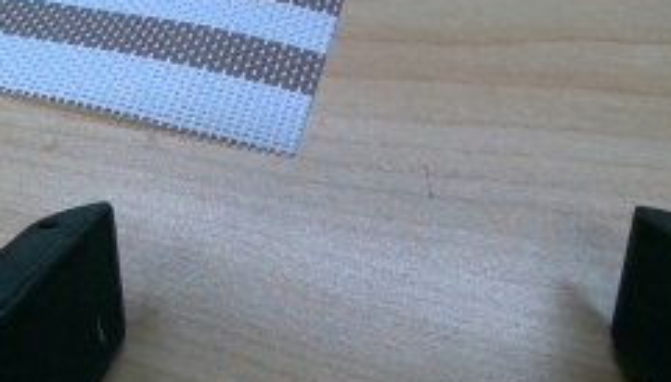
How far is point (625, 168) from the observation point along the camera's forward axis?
0.385ft

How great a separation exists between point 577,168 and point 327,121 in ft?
0.16

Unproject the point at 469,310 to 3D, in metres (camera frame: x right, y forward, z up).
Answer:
(0.022, 0.103, -0.020)

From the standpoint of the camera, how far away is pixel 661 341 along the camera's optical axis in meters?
0.08

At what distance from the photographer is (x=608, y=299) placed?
0.10m

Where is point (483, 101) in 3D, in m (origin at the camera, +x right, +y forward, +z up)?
(0.030, 0.124, 0.018)

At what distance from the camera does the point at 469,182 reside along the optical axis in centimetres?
11.5

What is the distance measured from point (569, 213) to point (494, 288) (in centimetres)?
2.2

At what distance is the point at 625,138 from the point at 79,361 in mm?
105

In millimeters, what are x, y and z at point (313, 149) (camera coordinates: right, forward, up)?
(-4, 117, 8)

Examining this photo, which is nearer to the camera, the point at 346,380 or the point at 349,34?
the point at 346,380

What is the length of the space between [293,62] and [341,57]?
0.01 metres

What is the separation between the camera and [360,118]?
12.1 centimetres

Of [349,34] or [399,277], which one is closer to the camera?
[399,277]

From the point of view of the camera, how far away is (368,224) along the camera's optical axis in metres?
0.11

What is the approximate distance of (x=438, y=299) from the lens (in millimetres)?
103

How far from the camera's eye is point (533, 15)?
13.6cm

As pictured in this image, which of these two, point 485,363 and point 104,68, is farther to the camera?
point 104,68

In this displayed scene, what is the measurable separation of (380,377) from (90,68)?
3.35 inches

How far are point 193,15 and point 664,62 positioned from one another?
10.2cm

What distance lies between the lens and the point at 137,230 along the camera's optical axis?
0.11 meters
